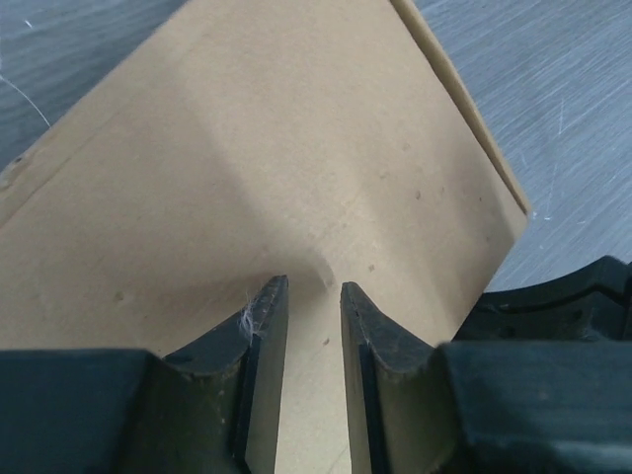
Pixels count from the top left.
Input: i need the depth for the spot at (324, 285)
[centimetres] No need to be exact. Reply in plain English.
Output: Along the camera's viewing axis, the spot at (324, 285) is 15 cm out.
Input: i need the depth for the spot at (59, 42)
[centimetres] No need to be exact. Reply in plain English.
Output: Along the camera's viewing axis, the spot at (59, 42) is 15 cm out.
Input: i need the depth for the spot at (46, 18)
[centimetres] No need to be exact. Reply in plain English.
Output: Along the camera's viewing axis, the spot at (46, 18) is 15 cm out.
Input: i need the depth for the spot at (474, 149)
[centimetres] No need to be exact. Reply in plain English.
Output: Along the camera's viewing axis, the spot at (474, 149) is 18 cm out.
Input: i need the depth for the spot at (560, 188)
[centimetres] No need to be exact. Reply in plain English.
Output: Along the camera's viewing axis, the spot at (560, 188) is 31 cm out.
Input: i need the depth for the spot at (39, 197)
[centimetres] No need to be exact. Reply in plain English.
Output: Along the camera's viewing axis, the spot at (39, 197) is 11 cm out.
Input: Depth reading at the spot at (467, 345)? [centimetres] No need to be exact. Reply in plain English.
Output: The z-distance from the camera to the spot at (467, 345) is 4 cm.
Input: Roughly how far is the spot at (560, 188) from the spot at (59, 42) in the actual scene? [centimetres] No need to be exact. Reply in plain English.
Output: In the real scene, the spot at (560, 188) and the spot at (59, 42) are separated by 34 cm, point to point.
